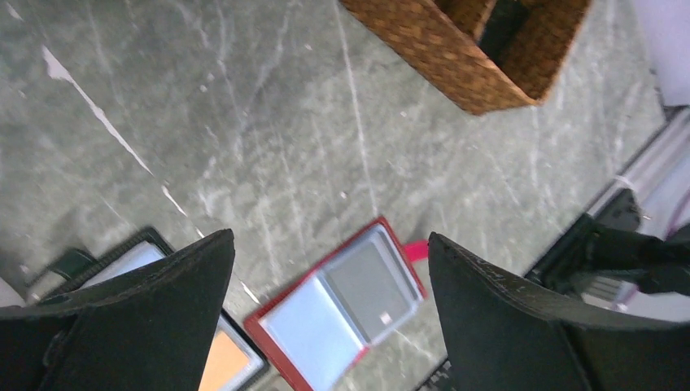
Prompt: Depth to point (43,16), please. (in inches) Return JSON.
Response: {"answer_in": 8.9}

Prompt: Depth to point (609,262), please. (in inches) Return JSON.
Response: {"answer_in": 16.9}

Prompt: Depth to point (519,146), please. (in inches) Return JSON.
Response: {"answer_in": 15.9}

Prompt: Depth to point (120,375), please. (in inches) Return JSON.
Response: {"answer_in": 2.9}

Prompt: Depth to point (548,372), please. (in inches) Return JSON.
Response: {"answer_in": 2.4}

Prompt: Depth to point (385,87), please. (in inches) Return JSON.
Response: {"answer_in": 13.0}

